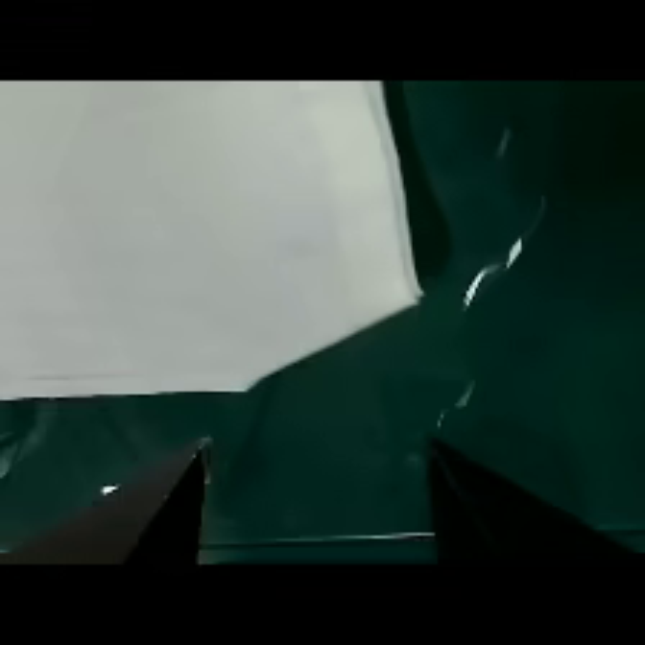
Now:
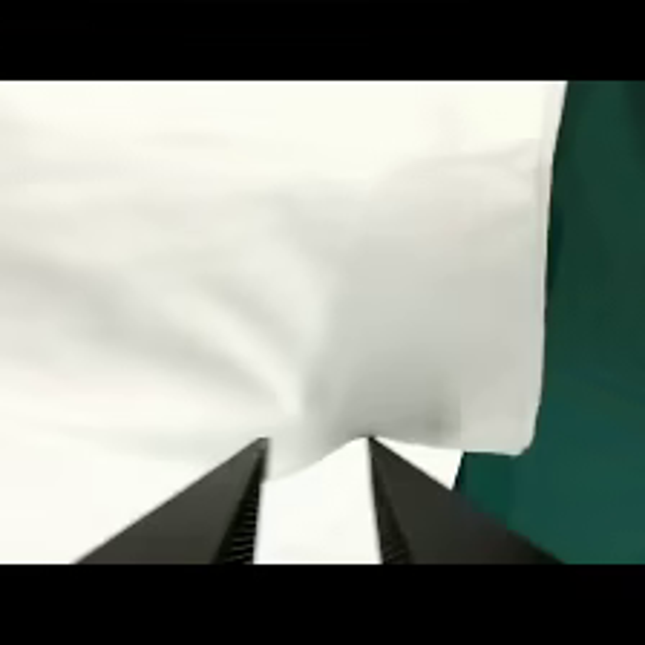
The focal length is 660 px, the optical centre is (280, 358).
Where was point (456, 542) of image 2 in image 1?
on the gripper
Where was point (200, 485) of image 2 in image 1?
on the gripper
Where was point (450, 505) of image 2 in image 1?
on the gripper
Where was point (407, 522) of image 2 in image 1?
on the gripper
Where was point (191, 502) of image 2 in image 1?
on the gripper
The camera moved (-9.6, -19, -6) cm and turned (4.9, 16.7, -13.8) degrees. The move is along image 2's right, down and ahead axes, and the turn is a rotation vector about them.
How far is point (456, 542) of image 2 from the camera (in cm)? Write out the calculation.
Same point in image 1: it moves with the camera, so can't triangulate
Depth ≈ 11.3 cm
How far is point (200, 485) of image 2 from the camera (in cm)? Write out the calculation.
Same point in image 1: it moves with the camera, so can't triangulate
Depth ≈ 13.4 cm
